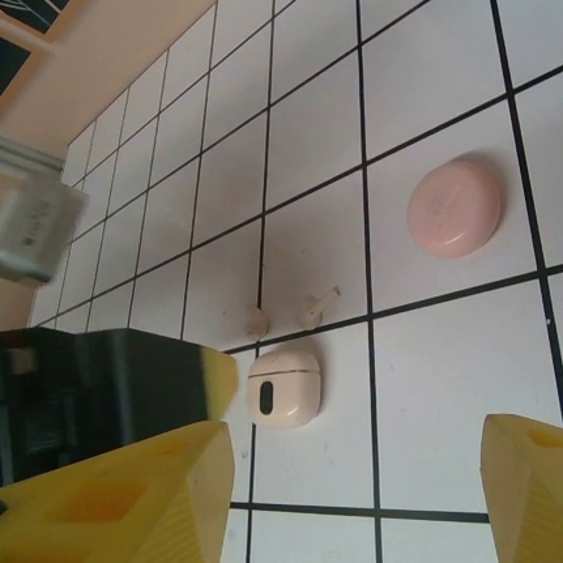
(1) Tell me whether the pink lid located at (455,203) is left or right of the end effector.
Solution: I'd say right.
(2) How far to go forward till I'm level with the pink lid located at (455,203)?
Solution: That'd be 16.6 centimeters.
